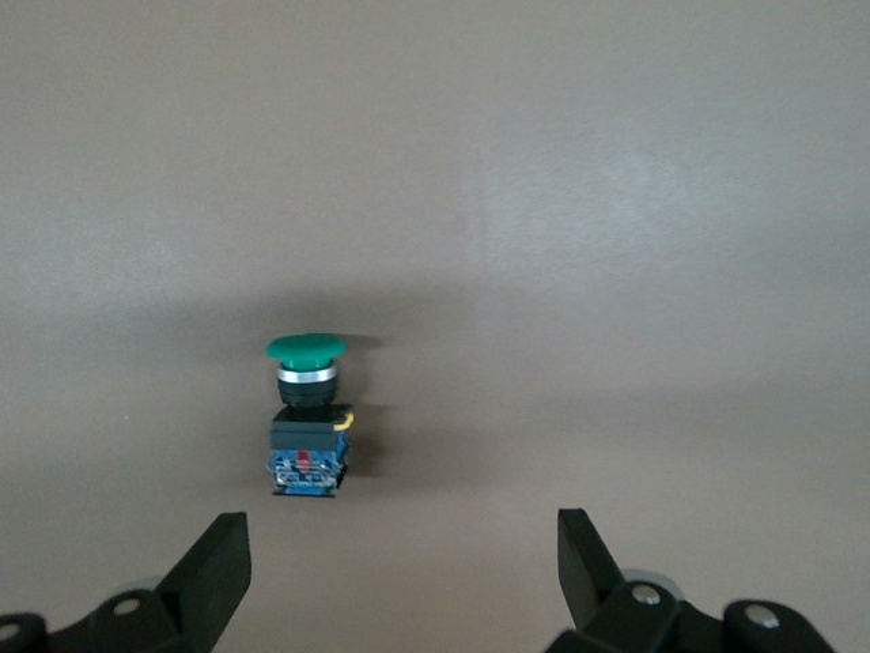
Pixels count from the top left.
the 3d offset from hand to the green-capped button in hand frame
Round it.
Left: 5 centimeters / up: 4 centimeters / forward: 9 centimeters

